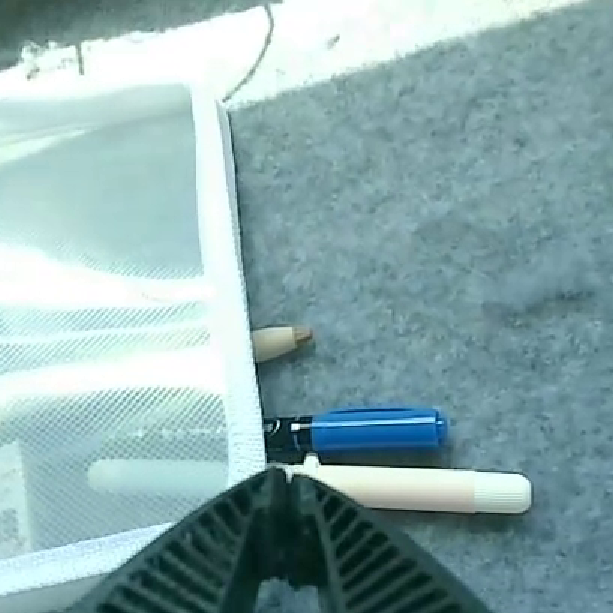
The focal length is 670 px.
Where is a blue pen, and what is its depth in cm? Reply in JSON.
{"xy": [364, 430], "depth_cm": 20.2}
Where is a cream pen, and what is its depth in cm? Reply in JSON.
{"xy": [417, 490], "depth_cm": 19.3}
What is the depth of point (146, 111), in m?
0.30
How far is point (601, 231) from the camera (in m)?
0.22
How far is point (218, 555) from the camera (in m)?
0.10
